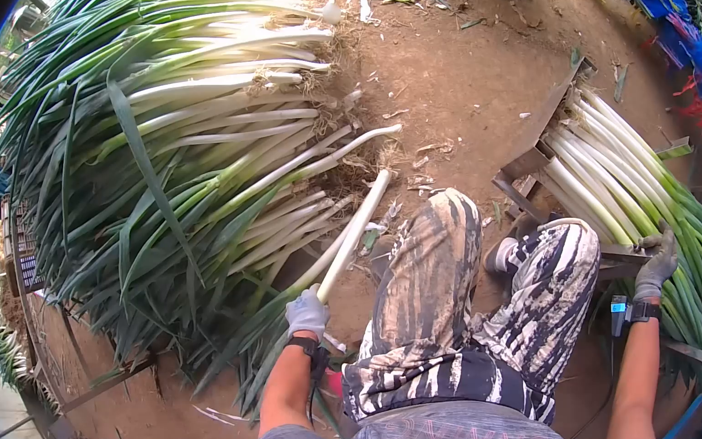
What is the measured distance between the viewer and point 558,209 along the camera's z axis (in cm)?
64.6

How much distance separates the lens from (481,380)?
0.294m

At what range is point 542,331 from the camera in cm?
30.1

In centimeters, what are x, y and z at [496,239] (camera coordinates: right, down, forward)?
(38.4, 4.8, 67.9)

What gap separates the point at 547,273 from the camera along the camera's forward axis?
0.309 metres

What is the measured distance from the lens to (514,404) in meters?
0.271

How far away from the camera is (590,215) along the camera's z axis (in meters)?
0.390

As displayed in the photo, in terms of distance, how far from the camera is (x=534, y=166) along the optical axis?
0.431 metres

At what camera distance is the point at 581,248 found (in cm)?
27.1

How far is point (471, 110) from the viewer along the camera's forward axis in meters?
0.705
